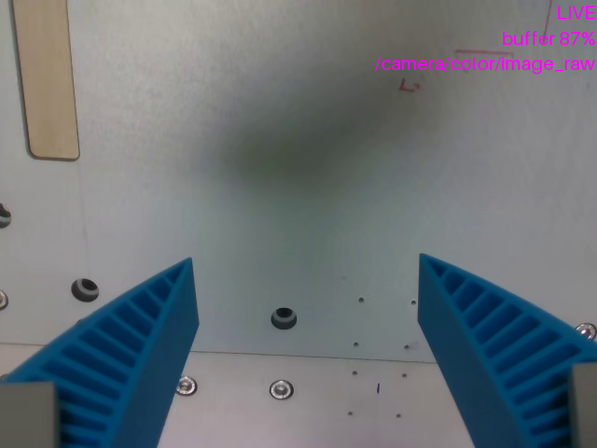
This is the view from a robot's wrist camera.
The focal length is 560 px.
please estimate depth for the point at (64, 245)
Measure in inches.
From the lens, the point at (64, 245) is about 11.6 inches away.
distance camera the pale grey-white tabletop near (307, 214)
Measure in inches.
Seen from the camera, the pale grey-white tabletop near (307, 214) lies at a depth of 11.4 inches.
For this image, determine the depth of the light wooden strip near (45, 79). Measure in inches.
From where the picture was taken, the light wooden strip near (45, 79) is about 10.2 inches away.
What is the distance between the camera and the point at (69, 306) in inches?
Looking through the camera, the point at (69, 306) is about 12.2 inches away.
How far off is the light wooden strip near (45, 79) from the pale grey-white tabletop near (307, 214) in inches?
Measured in 3D, the distance from the pale grey-white tabletop near (307, 214) to the light wooden strip near (45, 79) is 5.4 inches.
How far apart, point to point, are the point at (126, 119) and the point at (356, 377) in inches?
Measured point to point, the point at (126, 119) and the point at (356, 377) are 7.5 inches apart.
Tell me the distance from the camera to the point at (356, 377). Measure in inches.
The distance between the camera and the point at (356, 377) comes out to 13.1 inches.
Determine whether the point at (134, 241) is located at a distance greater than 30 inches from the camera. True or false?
false
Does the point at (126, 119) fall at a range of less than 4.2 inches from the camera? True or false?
false
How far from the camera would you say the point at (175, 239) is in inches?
The range from the camera to the point at (175, 239) is 11.5 inches.
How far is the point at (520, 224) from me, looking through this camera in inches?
The point at (520, 224) appears at a camera distance of 11.5 inches.
